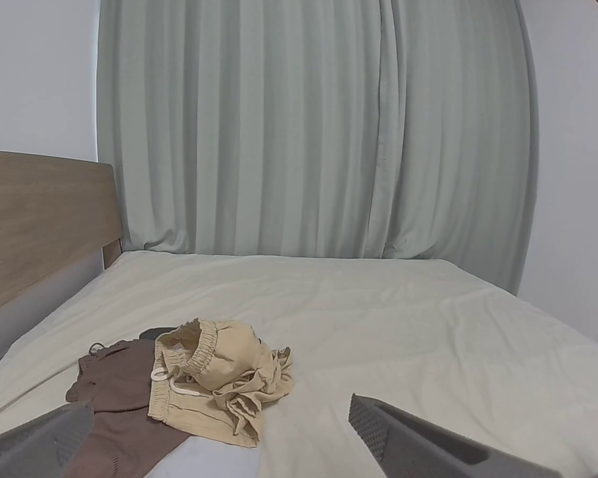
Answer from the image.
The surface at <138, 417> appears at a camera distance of 12 inches.
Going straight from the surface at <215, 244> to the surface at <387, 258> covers 40 inches.
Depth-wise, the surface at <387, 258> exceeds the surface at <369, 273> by 14 inches.
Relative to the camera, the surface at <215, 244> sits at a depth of 57 inches.
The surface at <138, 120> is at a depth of 45 inches.
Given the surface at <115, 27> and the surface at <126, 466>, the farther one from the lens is the surface at <115, 27>.
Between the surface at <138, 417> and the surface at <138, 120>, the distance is 52 inches.
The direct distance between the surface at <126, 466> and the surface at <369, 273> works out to 49 inches.
